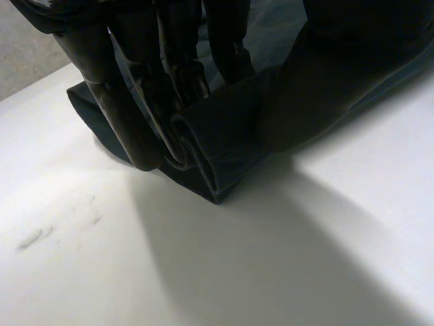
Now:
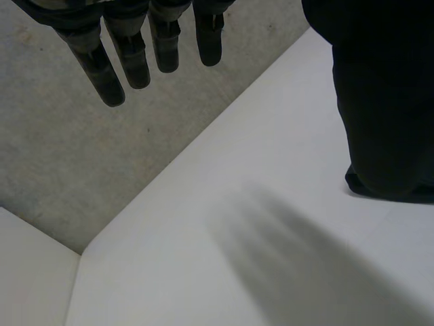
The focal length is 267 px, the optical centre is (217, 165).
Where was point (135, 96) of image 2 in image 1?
out of view
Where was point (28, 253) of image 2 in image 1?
out of view
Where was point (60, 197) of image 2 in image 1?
out of view
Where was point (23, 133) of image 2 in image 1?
out of view
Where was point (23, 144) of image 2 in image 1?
out of view
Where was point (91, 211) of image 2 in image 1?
out of view
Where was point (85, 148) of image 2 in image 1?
out of view
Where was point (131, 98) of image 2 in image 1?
out of view
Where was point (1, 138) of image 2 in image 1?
out of view
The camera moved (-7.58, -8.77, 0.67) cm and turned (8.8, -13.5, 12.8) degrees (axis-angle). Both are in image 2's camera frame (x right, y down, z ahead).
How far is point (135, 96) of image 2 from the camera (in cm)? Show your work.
Same point in image 1: out of view, so can't triangulate
Depth by eye: about 64.3 cm
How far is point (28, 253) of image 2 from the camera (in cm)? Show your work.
Same point in image 1: out of view, so can't triangulate
Depth by eye: about 55.9 cm
